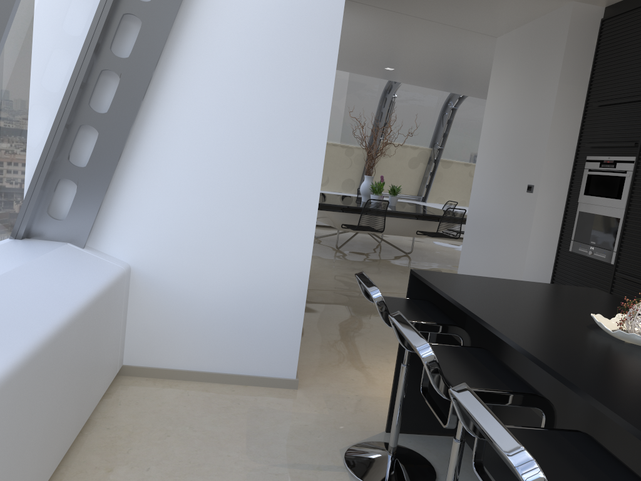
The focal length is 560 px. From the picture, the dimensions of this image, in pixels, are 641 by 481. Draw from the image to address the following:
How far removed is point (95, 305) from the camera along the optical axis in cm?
238

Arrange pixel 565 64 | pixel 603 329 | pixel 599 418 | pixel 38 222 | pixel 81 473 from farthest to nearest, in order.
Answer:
pixel 565 64
pixel 38 222
pixel 81 473
pixel 603 329
pixel 599 418

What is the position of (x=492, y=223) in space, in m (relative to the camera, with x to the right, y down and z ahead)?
(1.76, -0.18, 5.68)

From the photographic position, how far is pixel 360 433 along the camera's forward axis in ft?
9.16

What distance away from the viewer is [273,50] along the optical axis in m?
2.94

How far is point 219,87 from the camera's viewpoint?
2.94 m

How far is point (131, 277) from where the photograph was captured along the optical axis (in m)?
3.04

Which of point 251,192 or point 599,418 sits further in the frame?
point 251,192

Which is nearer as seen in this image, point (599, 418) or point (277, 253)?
point (599, 418)

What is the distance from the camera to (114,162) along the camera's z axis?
2.85 m

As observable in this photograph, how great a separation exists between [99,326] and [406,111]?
9.98 m

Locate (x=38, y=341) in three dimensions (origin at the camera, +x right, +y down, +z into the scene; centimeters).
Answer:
(-91, 32, 178)

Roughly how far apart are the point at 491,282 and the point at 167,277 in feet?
5.61

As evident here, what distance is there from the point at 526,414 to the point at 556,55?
370cm

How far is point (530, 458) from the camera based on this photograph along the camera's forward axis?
971 millimetres

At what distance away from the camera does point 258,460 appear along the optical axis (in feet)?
7.95

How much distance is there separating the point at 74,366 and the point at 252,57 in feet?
5.74

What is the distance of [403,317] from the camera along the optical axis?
1802 mm

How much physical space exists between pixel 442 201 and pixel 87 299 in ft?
36.9

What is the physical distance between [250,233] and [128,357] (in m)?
0.98

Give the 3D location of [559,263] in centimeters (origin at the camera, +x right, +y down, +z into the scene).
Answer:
(211, 21, 491)

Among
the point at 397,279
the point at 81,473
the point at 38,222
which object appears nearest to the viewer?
the point at 81,473

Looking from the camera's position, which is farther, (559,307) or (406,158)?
(406,158)
